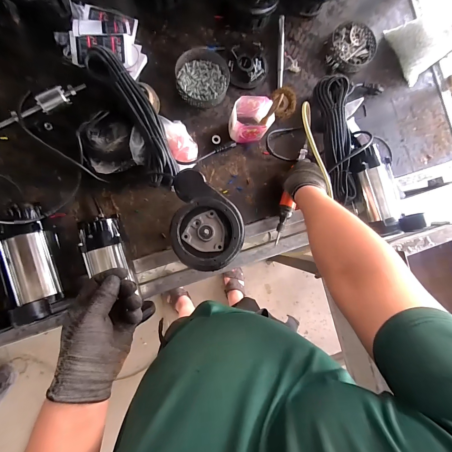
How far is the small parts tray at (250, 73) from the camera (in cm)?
67.9
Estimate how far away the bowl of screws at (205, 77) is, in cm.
65.5
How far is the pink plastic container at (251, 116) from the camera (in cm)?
63.1
